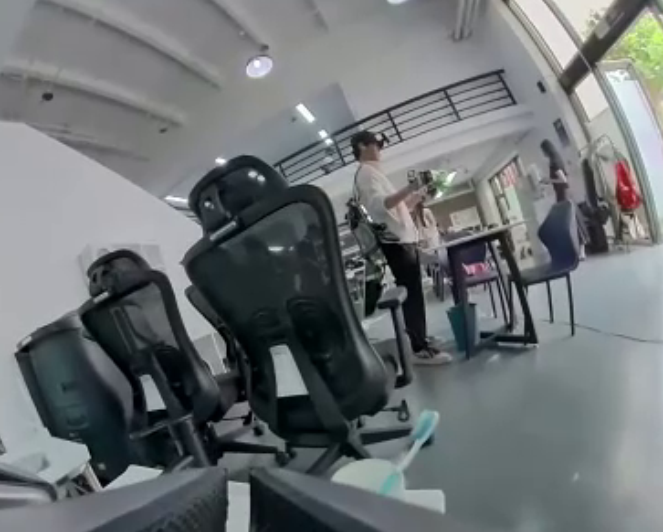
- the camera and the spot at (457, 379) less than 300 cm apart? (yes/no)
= Yes
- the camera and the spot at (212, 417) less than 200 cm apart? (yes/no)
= Yes
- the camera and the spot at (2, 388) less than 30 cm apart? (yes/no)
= No
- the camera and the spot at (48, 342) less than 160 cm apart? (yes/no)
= Yes
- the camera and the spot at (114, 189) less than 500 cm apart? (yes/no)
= Yes
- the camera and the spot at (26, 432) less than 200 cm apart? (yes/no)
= Yes
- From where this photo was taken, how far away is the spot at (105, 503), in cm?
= 3.6
